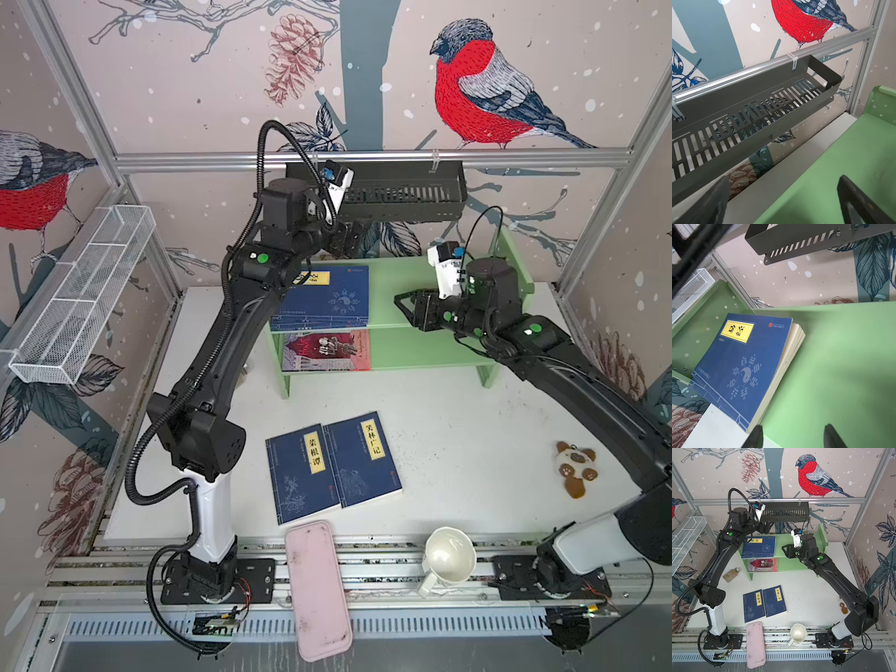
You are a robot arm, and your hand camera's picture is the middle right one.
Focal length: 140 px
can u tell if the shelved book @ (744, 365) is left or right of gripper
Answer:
left
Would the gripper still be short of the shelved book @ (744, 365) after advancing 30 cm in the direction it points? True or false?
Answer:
false
